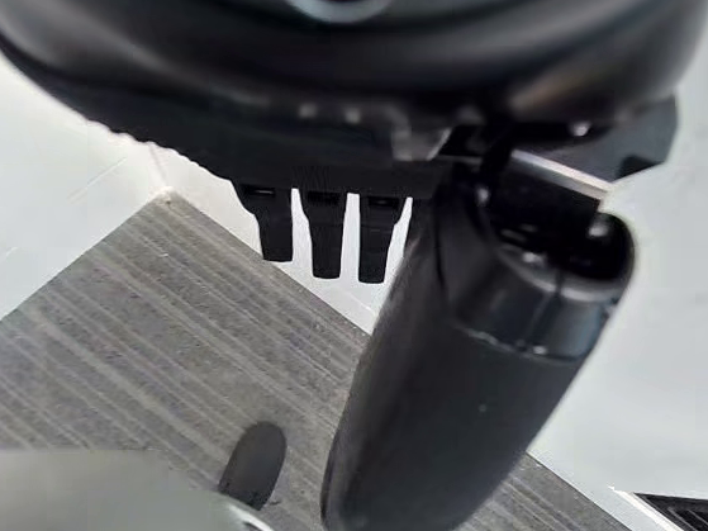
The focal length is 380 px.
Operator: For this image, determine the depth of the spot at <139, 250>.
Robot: 66.8 centimetres.
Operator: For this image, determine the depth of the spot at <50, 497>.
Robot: 12.4 centimetres.
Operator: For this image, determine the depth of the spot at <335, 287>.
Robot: 58.9 centimetres.
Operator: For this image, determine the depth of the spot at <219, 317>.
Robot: 63.6 centimetres.
